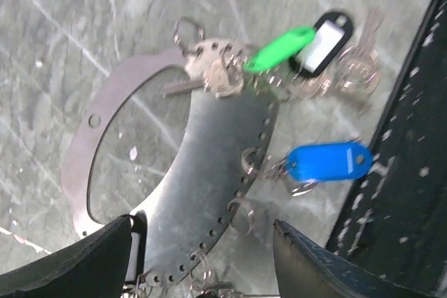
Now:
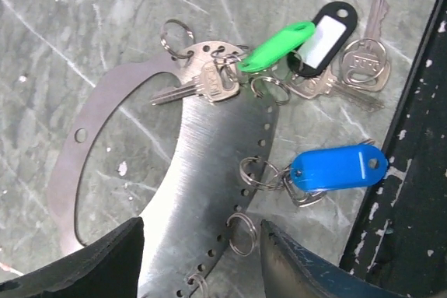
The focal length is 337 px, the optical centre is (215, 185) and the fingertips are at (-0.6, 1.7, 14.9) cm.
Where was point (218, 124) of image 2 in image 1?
[222, 117]
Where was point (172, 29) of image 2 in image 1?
[183, 27]
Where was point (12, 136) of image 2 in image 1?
[28, 118]
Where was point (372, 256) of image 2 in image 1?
[353, 241]
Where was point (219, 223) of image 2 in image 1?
[220, 206]
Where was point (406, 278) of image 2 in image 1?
[381, 261]
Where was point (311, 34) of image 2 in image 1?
[311, 40]
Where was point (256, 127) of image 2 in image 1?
[258, 122]
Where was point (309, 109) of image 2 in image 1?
[306, 107]
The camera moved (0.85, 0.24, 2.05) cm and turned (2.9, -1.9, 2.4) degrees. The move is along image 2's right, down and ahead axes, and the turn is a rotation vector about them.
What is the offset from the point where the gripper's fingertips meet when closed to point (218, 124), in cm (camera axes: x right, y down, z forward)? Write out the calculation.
Match in image 1: (222, 117)
Lens distortion: small
With the camera's turn undone = (222, 117) rotated by (-2.9, 1.9, -2.4) degrees = (231, 134)
Parallax in x = 231 − 218 = 13 px
Pixels from centre = 231 − 215 = 16 px
Depth = (focal length × move right − pixels from centre × move ahead) ÷ parallax = (337 × 0.85 − 16 × 2.05) ÷ 13 = (286.45 − 32.8) ÷ 13 = 253.65 ÷ 13 = 19.5 cm
Right of the camera = (x − centre x) × depth ÷ focal length = (218 − 215) × 19.5 ÷ 337 = 0.2 cm
Down from the camera = (y − centre y) × depth ÷ focal length = (124 − 185) × 19.5 ÷ 337 = -3.5 cm
Offset = (right, down, depth) − fingertips = (0.2, -3.5, 19.5) − (-0.6, 1.7, 14.9) = (0.8, -5.2, 4.6) cm
Would closing now pinch that exact spot? no
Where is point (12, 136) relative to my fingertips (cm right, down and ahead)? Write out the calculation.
Match in image 1: (28, 118)
Lens distortion: small
With the camera's turn undone = (28, 118) rotated by (-2.9, 1.9, -2.4) degrees = (42, 144)
Parallax in x = 42 − 12 = 30 px
Pixels from centre = 42 − 215 = -173 px
Depth = (focal length × move right − pixels from centre × move ahead) ÷ parallax = (337 × 0.85 − (-173) × 2.05) ÷ 30 = (286.45 − (-354.65)) ÷ 30 = 641.1 ÷ 30 = 21.4 cm
Right of the camera ≈ -13.1 cm
Down from the camera ≈ -3.2 cm
Offset = (right, down, depth) − fingertips = (-13.1, -3.2, 21.4) − (-0.6, 1.7, 14.9) = (-12.5, -4.9, 6.5) cm
Would closing now pinch that exact spot? no
